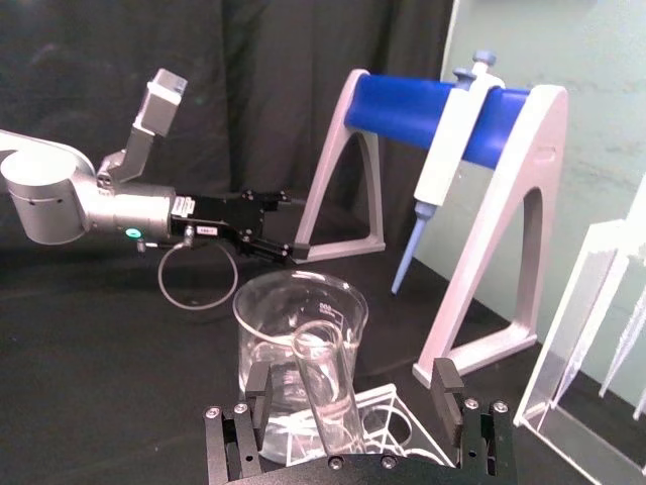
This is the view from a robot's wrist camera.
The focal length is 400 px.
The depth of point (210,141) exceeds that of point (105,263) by 0.29m.
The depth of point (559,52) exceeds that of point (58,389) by 0.35m.
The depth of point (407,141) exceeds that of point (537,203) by 0.08m.
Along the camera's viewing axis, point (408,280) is 0.59m out.
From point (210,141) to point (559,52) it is 0.68m.
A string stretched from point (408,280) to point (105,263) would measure 0.43m.
